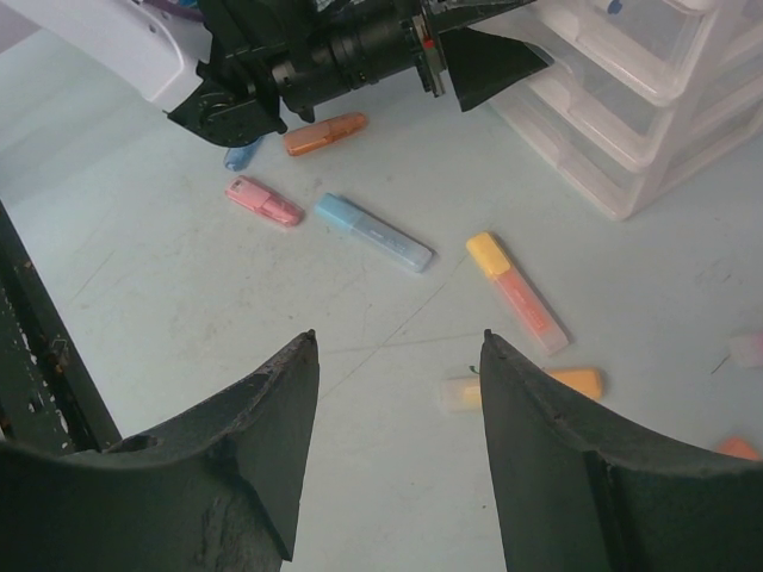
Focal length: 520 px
(1) If a cursor that belongs on the orange highlighter at (489,255) sat on the orange marker at (309,137) instead, which way would it be off, left or right?
Solution: left
(2) If this image loads line by line from the top down, which of the yellow highlighter at (460,390) or the orange marker at (309,137) appears on screen first?
Solution: the orange marker
(3) If x runs from the photo's left edge rightward, is the pale blue marker at (334,207)'s x minus the orange highlighter at (489,255)'s x positive?
Solution: no
(4) Printed on a clear overhead transparency and flipped over, which side of the yellow highlighter at (460,390) would the orange marker at (309,137) show up on, right or left?
Solution: right
(5) After turning the printed photo 180 degrees, which side of the yellow highlighter at (460,390) is the pale blue marker at (334,207) on, left or right?
Solution: right
